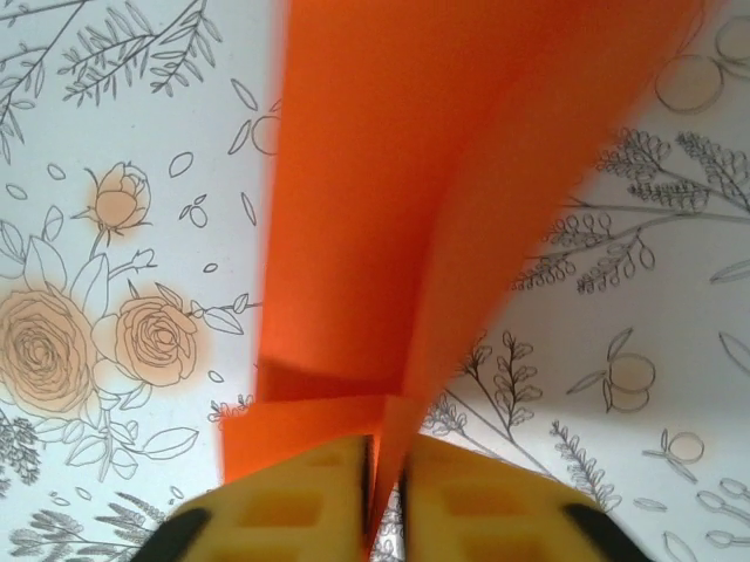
you need to point at the thin bright orange paper sheet at pixel column 441, row 123 - up or down in your camera picture?
1. up
2. down
=> 1
Which way is the thin bright orange paper sheet at pixel column 441, row 123 from the gripper, left or right?
1. right
2. left
=> 1
